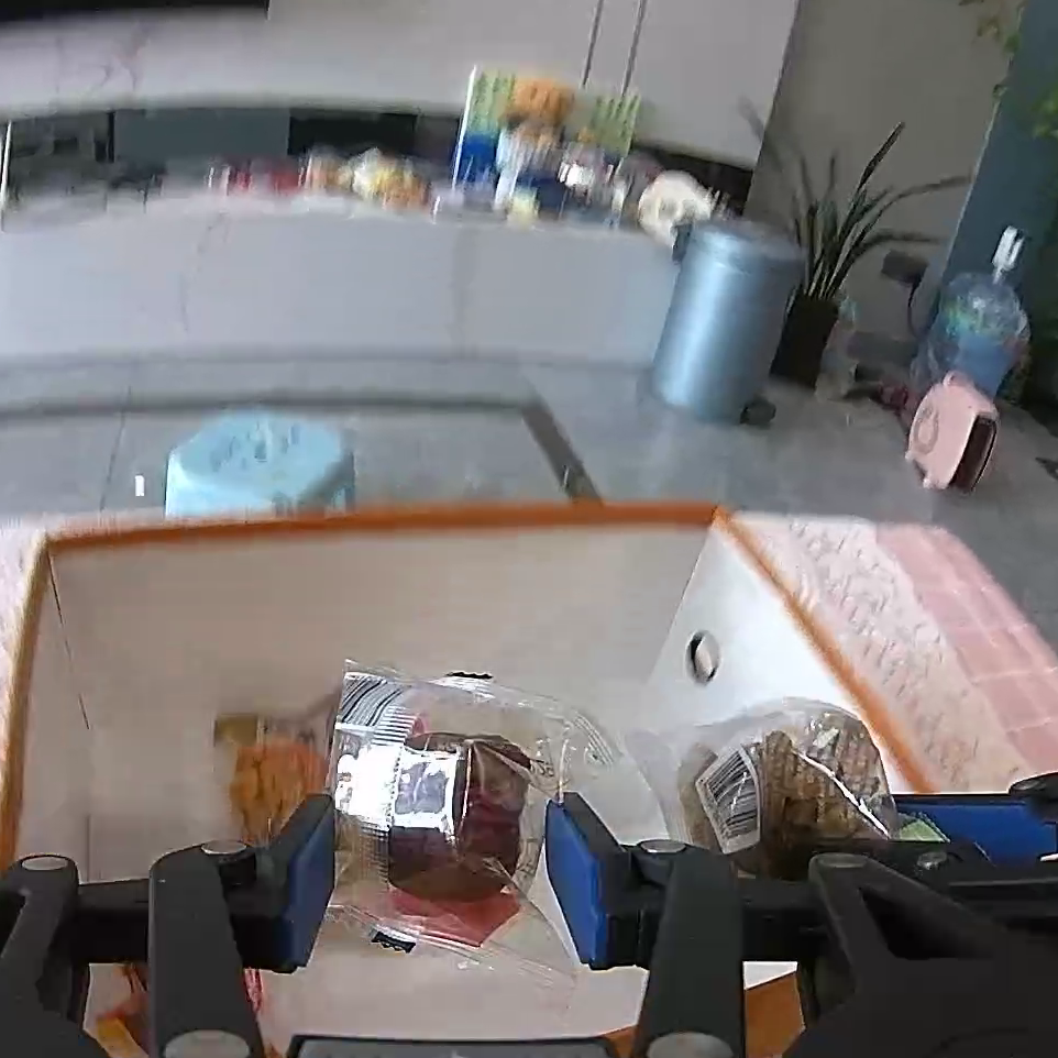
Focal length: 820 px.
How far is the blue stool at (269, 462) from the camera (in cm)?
105.2
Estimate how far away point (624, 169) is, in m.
1.58
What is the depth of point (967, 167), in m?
1.72
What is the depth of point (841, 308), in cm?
180.2
